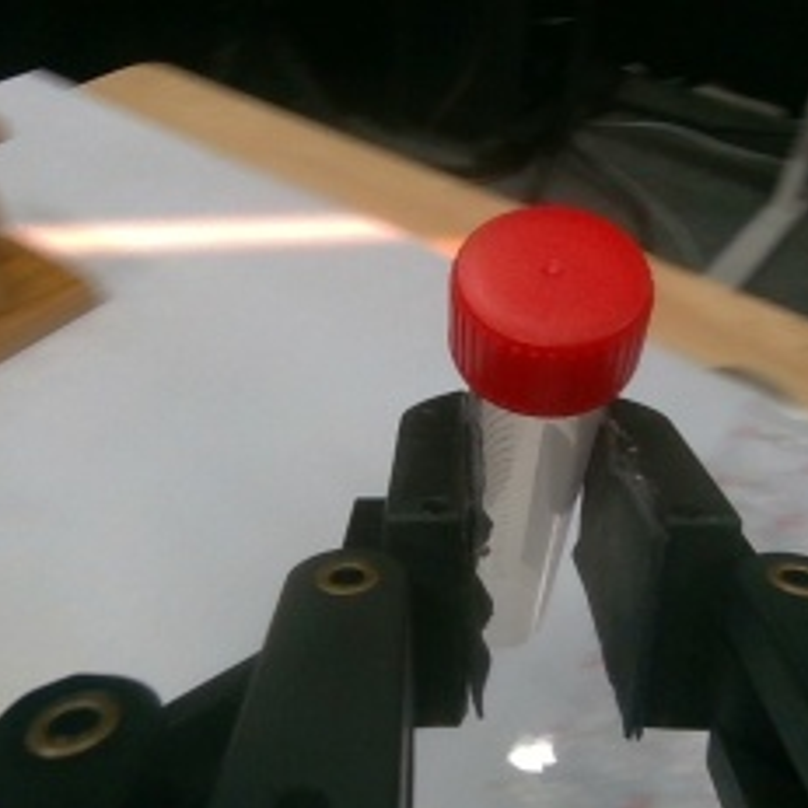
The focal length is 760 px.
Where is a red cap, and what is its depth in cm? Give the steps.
Position in the image: (550, 278)
Edges: (552, 208), (552, 414)
Apparent size = 414 − 208 = 206 px
Physical size ≈ 1.9 cm
Distance from the camera = focal length × physical size ÷ apparent size = 760 × 1.9 ÷ 206 = 7.0 cm
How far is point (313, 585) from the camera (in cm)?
6.8
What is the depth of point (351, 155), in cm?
53.7
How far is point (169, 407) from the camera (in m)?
0.34
